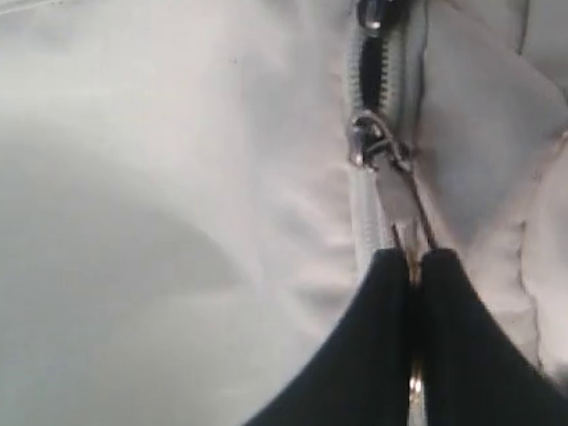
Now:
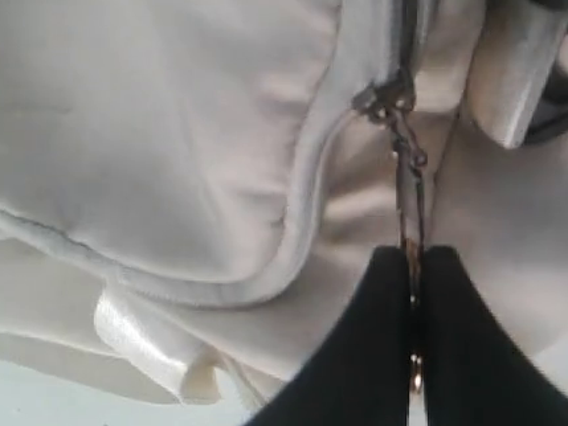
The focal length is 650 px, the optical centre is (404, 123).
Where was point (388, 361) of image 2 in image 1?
on the gripper
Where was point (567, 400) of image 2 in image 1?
on the gripper
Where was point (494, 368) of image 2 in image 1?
on the gripper
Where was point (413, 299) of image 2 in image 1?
on the gripper
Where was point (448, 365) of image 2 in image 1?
on the gripper
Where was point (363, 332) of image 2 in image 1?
on the gripper
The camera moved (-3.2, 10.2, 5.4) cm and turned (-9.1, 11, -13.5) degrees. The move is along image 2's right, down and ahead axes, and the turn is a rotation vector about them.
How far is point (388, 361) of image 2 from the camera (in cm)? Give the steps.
Same point in image 1: it moves with the camera, so can't triangulate
Estimated depth ≈ 8.2 cm
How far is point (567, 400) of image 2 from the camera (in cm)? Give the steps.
Same point in image 1: it moves with the camera, so can't triangulate
Estimated depth ≈ 7.1 cm
